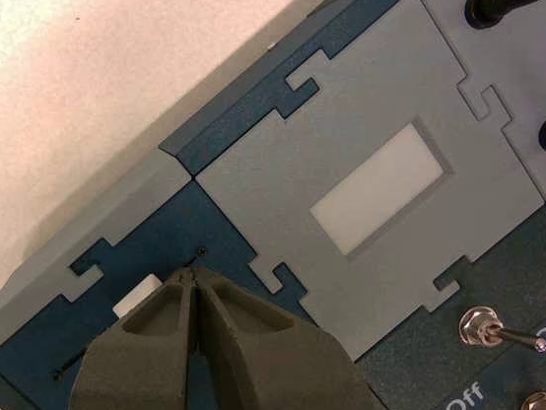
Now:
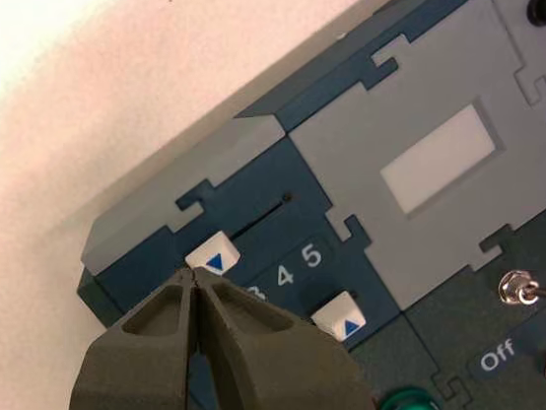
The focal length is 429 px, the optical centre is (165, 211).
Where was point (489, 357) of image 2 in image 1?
[455, 404]
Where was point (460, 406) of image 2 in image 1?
out of view
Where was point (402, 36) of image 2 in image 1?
[321, 52]
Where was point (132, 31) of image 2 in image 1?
[38, 56]
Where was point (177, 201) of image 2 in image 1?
[72, 266]
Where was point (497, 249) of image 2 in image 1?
[454, 286]
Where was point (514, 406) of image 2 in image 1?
out of view
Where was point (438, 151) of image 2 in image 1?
[376, 181]
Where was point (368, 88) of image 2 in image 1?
[285, 116]
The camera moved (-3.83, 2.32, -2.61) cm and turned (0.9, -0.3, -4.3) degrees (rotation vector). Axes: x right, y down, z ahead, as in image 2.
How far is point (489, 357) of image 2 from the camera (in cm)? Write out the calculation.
Match in image 1: (455, 404)
Lens distortion: small
Corrected for the turn = (455, 404) rotated by (-0.9, 0.3, 4.3) degrees = (445, 434)
Disparity in y = 434 - 357 = 77 px
Pixels from centre = 434 - 211 = 223 px
Depth = (focal length × move down - pixels from centre × move ahead) / disparity = (429 × 2.32 - 223 × (-2.61)) / 77 = (995.28 - (-582.03)) / 77 = 1577.31 / 77 = 20.5 cm
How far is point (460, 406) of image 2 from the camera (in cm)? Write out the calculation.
Match in image 1: out of view, so can't triangulate
Estimated depth ≈ 20.5 cm
